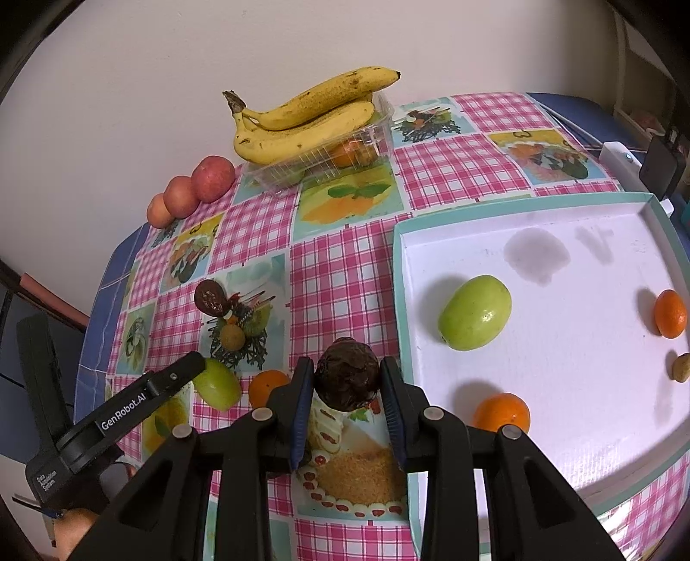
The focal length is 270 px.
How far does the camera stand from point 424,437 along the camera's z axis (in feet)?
0.23

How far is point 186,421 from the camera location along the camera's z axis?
223 millimetres

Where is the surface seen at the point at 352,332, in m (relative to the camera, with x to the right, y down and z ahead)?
(0.007, 0.028, 0.203)

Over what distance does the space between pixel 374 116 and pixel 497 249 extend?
0.20 meters

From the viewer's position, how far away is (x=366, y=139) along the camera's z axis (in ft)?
0.80

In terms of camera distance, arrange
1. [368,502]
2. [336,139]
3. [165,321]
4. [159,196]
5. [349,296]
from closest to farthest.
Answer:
[368,502], [349,296], [336,139], [165,321], [159,196]

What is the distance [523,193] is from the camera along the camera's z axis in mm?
187

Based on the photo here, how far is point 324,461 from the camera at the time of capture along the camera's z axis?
16.6cm

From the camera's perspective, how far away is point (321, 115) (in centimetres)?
27.0

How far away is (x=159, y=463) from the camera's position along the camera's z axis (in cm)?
4.7

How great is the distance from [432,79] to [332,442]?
0.47m

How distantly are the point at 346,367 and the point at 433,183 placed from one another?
0.660 feet

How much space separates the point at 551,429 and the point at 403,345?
4.77 inches

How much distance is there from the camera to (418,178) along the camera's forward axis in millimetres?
240

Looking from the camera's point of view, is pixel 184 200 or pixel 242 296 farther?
pixel 184 200

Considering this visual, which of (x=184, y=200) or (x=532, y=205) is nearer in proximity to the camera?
(x=532, y=205)

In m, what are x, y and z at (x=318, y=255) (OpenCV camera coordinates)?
(-0.023, -0.037, 0.241)

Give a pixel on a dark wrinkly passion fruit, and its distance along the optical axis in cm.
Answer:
[349, 374], 11.1 cm
